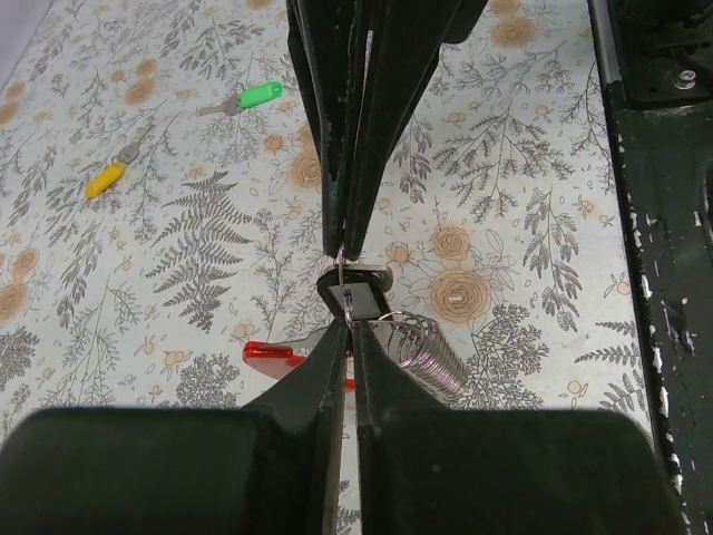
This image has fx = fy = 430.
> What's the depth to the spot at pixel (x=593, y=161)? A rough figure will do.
That's 32 centimetres.
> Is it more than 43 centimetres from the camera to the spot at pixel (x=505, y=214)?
no
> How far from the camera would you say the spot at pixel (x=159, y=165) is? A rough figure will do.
The depth is 43 centimetres.
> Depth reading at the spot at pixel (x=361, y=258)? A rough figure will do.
Approximately 33 centimetres.
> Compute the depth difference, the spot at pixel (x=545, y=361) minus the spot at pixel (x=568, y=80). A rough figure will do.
I'd say -8 centimetres.
